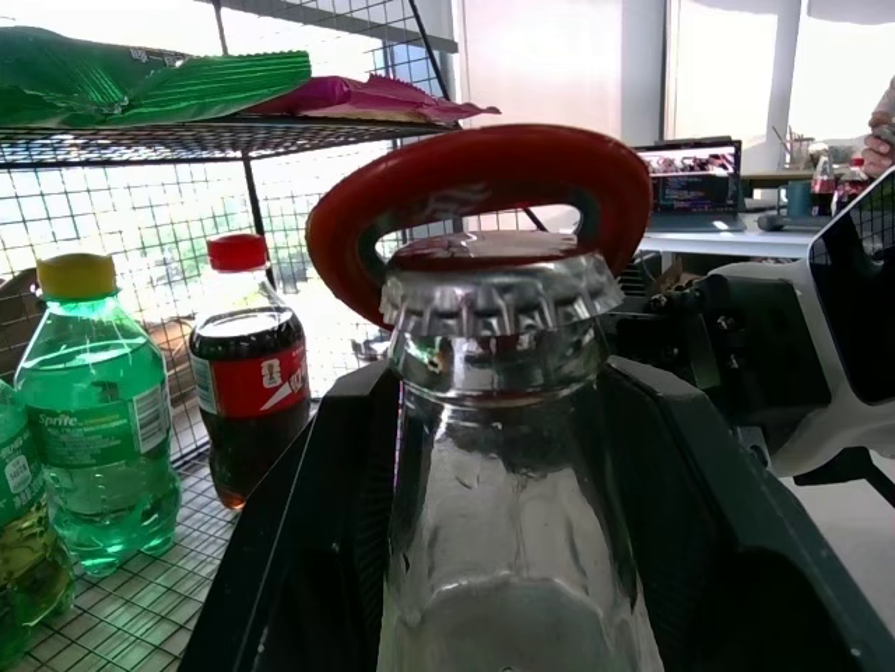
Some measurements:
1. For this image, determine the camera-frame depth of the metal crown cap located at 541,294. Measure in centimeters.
Looks like 7.4 cm.
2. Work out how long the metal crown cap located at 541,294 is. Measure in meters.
close to 0.036 m
